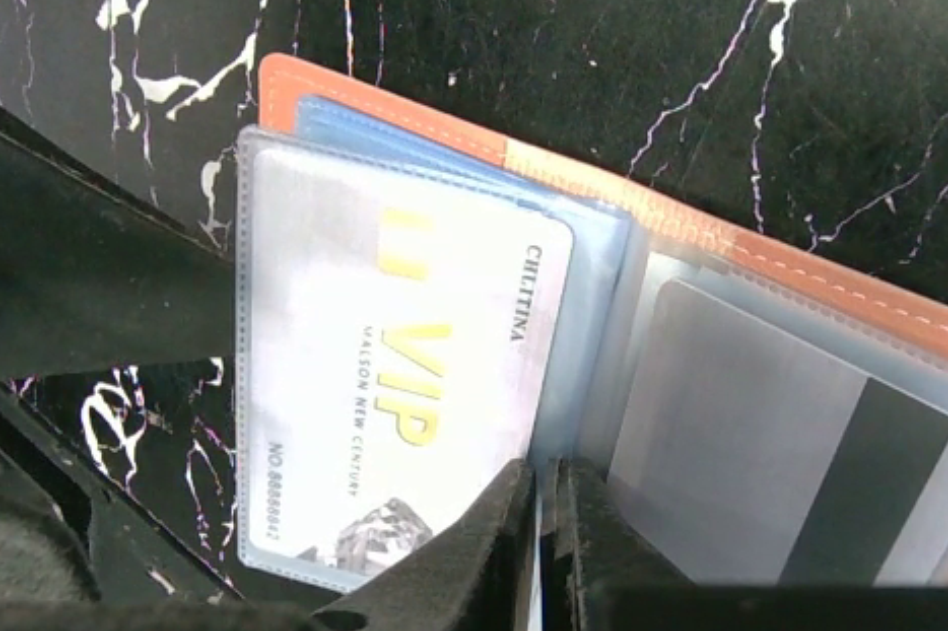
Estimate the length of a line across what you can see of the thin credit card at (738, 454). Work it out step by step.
Real size ≈ 5.3 cm
Endpoints: (628, 400), (937, 553)
Apparent size = sqrt((937 - 628)^2 + (553 - 400)^2) = 345 px
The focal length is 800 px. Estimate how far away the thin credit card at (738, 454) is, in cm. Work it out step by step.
Distance = focal length * real size / apparent size = 800 * 5.3 / 345 = 12.3 cm
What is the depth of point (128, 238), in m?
0.137
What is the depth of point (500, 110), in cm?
13.8
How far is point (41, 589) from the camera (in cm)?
8.0
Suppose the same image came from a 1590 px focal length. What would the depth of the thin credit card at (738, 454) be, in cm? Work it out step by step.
Distance = focal length * real size / apparent size = 1590 * 5.3 / 345 = 24.4 cm
